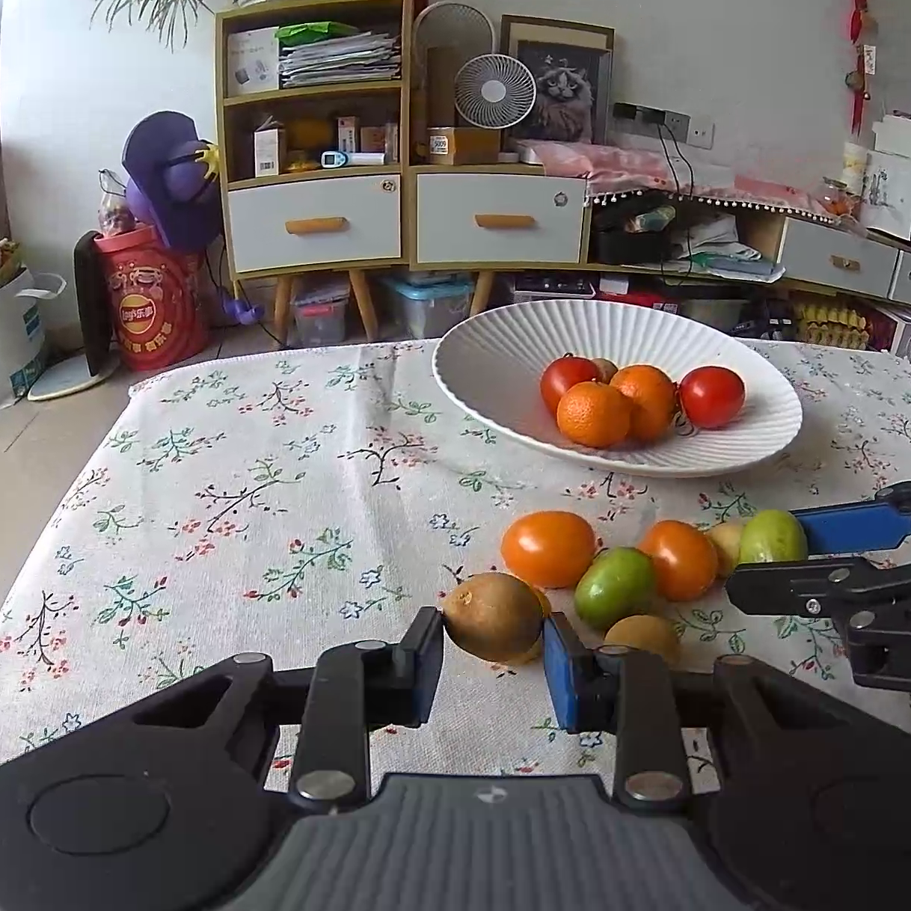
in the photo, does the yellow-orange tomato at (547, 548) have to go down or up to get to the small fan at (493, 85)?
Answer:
up
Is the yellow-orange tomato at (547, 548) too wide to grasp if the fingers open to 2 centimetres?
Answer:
yes
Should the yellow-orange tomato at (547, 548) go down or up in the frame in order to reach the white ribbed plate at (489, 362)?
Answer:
up
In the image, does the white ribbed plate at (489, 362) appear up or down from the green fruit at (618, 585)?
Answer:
up
